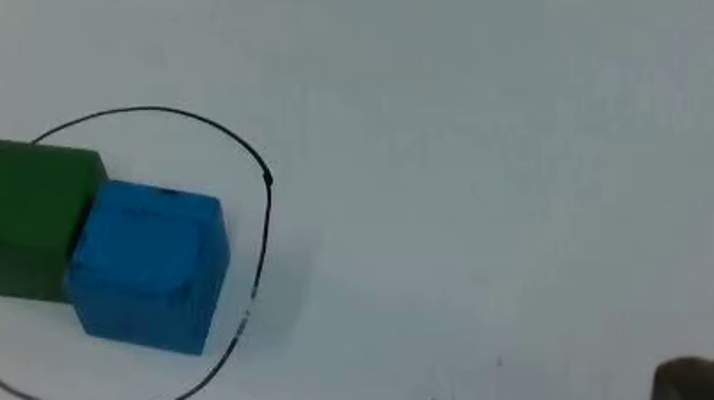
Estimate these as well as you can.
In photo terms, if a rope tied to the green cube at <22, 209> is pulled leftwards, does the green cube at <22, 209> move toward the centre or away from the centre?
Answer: away from the centre
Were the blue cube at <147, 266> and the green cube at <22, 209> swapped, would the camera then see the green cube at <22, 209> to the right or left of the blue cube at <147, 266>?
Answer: right
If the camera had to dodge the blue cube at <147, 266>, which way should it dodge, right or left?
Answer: right
